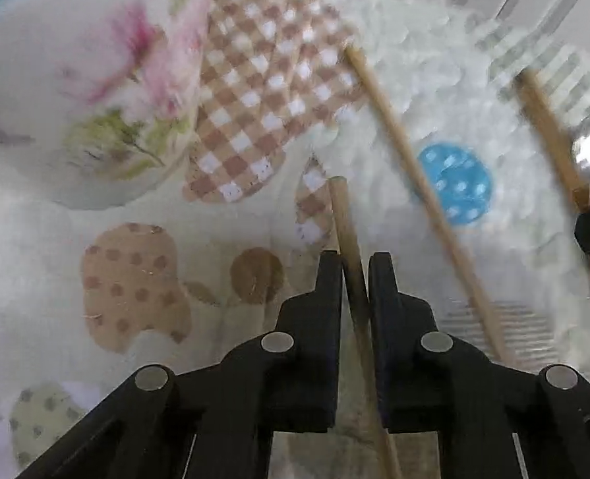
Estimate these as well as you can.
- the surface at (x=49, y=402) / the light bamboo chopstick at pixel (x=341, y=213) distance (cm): 13.8
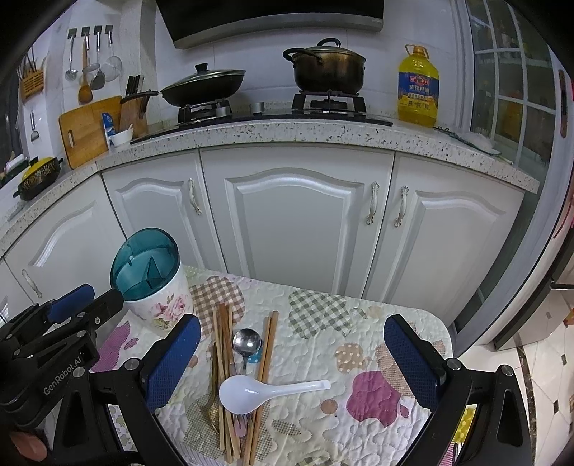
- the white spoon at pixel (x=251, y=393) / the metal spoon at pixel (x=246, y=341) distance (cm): 7.7
